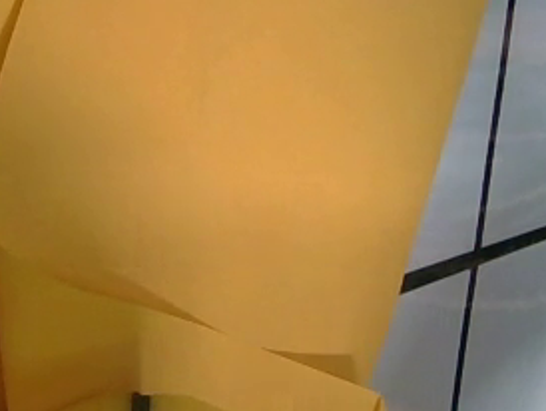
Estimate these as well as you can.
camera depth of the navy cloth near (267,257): Not in frame.
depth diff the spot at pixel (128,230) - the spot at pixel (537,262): -5.1 inches.
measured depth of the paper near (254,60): 4.1 inches.
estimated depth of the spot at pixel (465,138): 6.6 inches.
